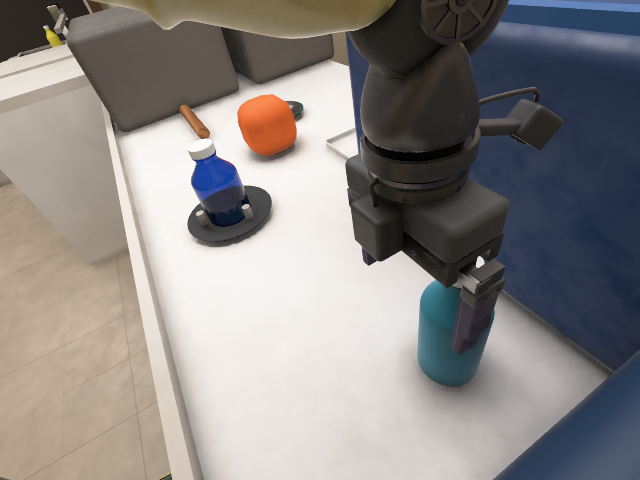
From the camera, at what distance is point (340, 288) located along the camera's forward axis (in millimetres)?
524

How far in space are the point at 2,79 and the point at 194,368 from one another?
2456mm

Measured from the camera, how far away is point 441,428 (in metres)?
0.364

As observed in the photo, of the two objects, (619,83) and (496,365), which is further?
(496,365)

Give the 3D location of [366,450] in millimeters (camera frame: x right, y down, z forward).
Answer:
(50, 225, 361)

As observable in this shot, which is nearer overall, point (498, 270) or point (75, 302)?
point (498, 270)

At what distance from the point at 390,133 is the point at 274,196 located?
0.581 meters

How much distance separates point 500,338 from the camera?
424 mm

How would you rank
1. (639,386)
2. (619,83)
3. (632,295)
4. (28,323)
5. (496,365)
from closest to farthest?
(639,386) < (619,83) < (632,295) < (496,365) < (28,323)

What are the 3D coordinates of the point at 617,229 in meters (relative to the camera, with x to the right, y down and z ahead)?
(0.254, -0.009, 0.288)

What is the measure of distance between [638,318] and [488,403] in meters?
0.165

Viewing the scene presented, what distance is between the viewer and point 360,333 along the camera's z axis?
1.517 feet

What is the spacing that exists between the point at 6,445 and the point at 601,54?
2.149 m

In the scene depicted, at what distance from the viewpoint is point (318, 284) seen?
0.537 meters

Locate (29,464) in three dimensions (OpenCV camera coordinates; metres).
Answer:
(-1.148, 0.887, 1.336)

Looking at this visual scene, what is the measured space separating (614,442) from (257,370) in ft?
1.278

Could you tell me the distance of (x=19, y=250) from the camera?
2.450 meters

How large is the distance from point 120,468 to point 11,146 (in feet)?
5.151

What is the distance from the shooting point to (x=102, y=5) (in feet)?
11.211

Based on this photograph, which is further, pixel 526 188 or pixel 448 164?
pixel 526 188

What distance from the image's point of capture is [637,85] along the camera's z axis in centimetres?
23.3

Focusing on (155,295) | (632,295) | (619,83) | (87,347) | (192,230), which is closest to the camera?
(619,83)

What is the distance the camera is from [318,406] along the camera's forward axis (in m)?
0.403
